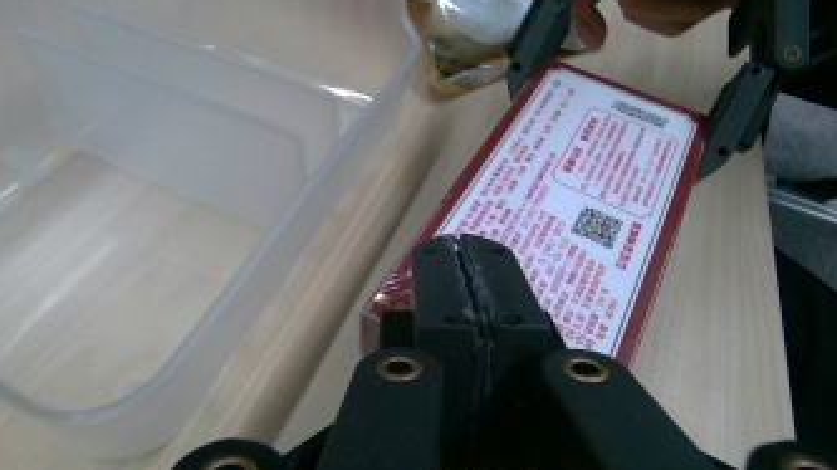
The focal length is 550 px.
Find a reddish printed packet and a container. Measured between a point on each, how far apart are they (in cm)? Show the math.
Reddish printed packet: pixel (571, 189), depth ≈ 15.1 cm
Container: pixel (136, 91), depth ≈ 20.5 cm
Gap in the image plane ≈ 15.4 cm
Depth gap = 20.5 − 15.1 = 5.4 cm
Straight-line distance = √(gap in the image plane² + depth gap²) = √(15.4² + 5.4²) = 16.3 cm
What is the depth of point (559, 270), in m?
0.136
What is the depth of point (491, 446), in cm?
8.0
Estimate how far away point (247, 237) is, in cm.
23.6
